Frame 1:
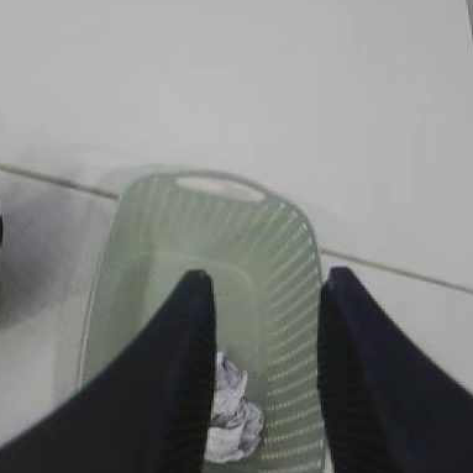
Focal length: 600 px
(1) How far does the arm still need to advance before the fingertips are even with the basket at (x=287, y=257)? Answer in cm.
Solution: 30.2cm
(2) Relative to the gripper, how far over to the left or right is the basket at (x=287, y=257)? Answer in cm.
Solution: 2.3cm right
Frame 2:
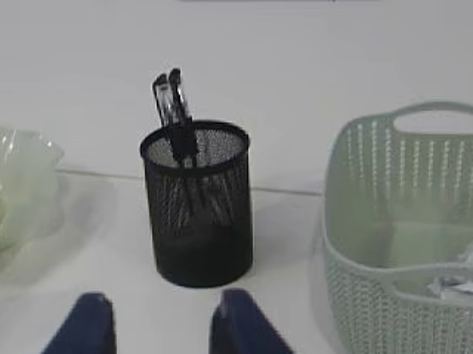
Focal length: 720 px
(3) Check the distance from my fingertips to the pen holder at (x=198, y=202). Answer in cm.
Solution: 39.8cm
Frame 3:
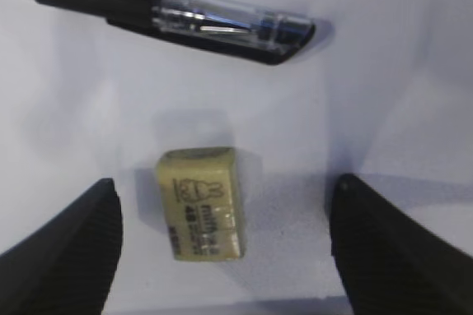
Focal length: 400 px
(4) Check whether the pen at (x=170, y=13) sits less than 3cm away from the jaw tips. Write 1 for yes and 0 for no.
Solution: 0
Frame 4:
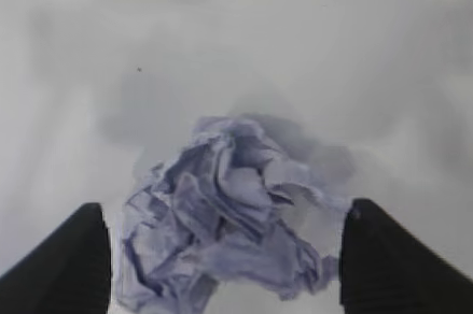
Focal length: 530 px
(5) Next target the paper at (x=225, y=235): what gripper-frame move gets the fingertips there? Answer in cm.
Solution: 0.1cm right; 1.6cm down; 1.3cm forward
